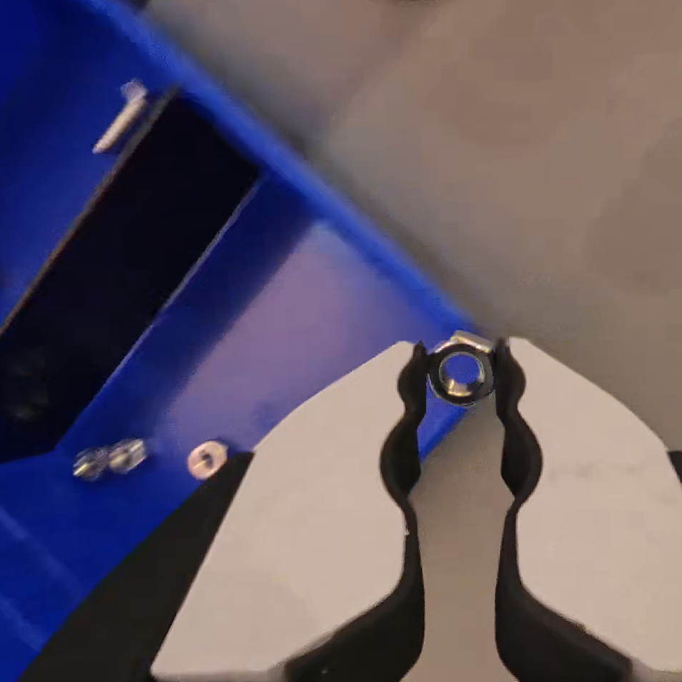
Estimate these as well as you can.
- the steel nut @ (460, 374) range from camera: 140 millimetres
- depth order the surface at (170, 188) vs the surface at (4, 467) - farther: the surface at (4, 467)
- greater camera distance (the surface at (458, 593), the surface at (65, 629)): the surface at (458, 593)
- depth to the surface at (659, 616): 59 millimetres
